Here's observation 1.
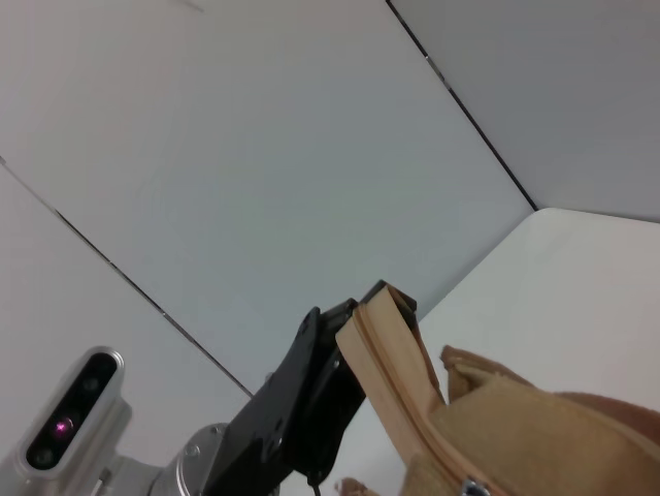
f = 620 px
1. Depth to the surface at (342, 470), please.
24.8 inches.
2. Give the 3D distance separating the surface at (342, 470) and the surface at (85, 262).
13.5 inches.
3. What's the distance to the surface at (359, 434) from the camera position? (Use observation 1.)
25.8 inches.
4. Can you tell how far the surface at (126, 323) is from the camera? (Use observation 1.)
27.1 inches.
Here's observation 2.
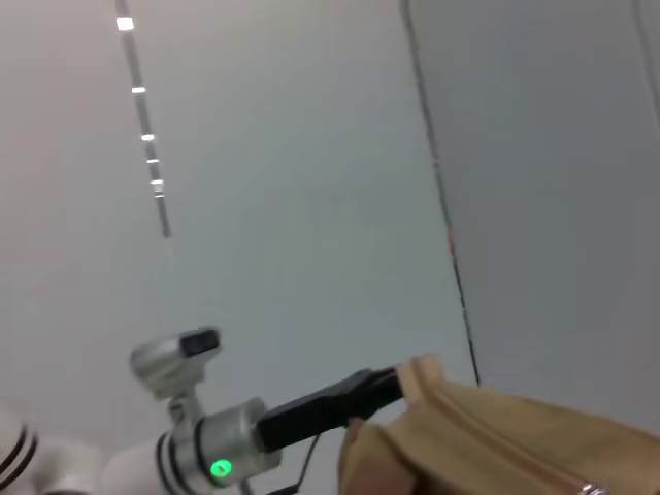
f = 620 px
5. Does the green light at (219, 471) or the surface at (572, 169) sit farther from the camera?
The surface at (572, 169).
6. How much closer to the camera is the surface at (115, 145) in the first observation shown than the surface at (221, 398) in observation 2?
8.1 inches.
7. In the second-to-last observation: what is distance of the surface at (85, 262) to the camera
26.1 inches.
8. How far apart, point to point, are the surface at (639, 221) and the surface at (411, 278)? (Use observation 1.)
10.2 inches.
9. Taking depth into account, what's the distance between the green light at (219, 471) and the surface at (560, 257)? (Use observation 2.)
18.1 inches.
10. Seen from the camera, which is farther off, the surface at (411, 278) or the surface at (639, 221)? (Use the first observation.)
The surface at (411, 278).
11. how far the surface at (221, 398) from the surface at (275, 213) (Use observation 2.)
10.5 inches.
